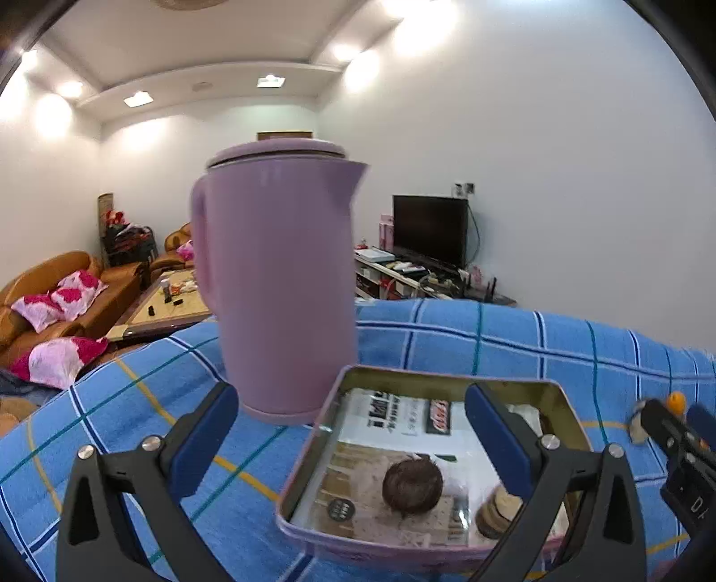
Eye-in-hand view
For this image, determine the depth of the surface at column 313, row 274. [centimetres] 19.3 cm
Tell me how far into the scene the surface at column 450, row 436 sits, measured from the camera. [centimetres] 20.3 cm
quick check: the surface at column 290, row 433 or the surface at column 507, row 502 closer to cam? The surface at column 507, row 502
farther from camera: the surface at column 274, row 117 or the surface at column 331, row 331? The surface at column 274, row 117
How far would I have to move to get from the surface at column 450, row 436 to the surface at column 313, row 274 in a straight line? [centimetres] 17.3 cm
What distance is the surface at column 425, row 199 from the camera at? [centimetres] 176.1 cm
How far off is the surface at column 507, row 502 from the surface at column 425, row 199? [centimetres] 191.2 cm
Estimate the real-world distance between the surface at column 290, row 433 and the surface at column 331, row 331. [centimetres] 9.8 cm
